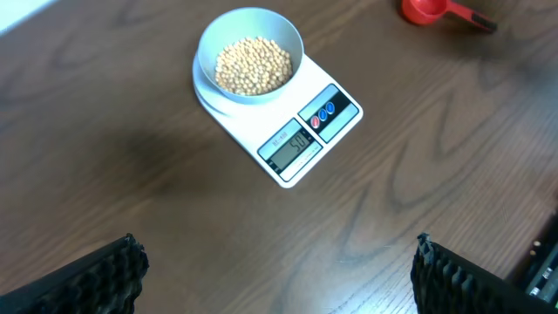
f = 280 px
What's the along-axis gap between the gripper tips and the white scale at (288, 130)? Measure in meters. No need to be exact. 0.27 meters
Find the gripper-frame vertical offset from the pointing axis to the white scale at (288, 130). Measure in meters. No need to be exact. Down 0.06 meters
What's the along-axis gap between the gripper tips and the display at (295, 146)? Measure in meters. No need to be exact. 0.26 meters
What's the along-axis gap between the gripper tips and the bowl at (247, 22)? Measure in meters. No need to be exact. 0.32 meters
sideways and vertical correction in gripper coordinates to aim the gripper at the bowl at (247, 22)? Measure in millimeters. Left 43 millimeters, up 68 millimeters
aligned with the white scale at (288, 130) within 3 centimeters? No
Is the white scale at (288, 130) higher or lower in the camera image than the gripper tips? Higher
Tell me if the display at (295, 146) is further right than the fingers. Yes
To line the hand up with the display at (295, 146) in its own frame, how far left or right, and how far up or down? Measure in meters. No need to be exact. Right 0.02 meters, down 0.07 meters
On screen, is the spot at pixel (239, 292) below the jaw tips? Yes
